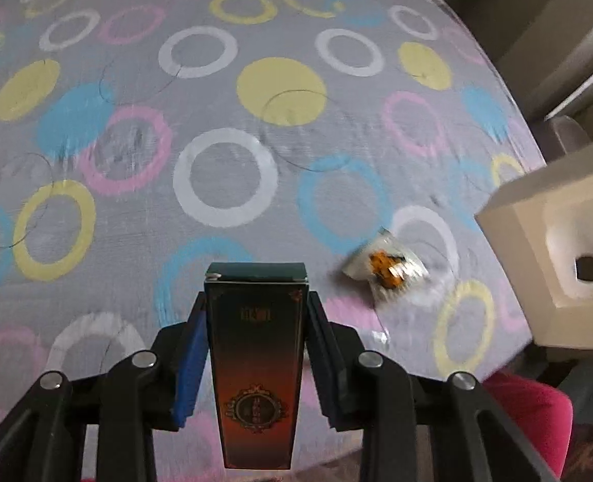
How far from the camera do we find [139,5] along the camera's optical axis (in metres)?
0.349

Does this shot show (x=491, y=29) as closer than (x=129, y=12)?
No

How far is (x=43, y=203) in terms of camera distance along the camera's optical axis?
250 millimetres

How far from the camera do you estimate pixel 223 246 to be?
28.6cm

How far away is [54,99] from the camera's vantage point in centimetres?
28.0

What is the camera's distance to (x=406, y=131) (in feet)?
1.230

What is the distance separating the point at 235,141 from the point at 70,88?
0.235 m

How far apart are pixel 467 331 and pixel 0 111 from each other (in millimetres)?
657

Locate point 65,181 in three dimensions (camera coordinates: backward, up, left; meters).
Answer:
(-0.262, 0.059, 0.239)

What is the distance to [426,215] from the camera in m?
0.346

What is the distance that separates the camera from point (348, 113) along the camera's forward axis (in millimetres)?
361

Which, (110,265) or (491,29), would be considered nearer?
(110,265)

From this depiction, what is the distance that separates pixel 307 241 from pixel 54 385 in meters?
0.260

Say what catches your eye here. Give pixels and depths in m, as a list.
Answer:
- dark box [255, 369]: 0.109 m

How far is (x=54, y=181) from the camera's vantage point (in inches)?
10.16

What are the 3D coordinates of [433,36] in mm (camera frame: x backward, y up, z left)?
(-467, 377, -275)

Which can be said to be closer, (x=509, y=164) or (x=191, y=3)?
(x=191, y=3)

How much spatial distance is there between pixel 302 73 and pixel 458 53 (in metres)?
0.352
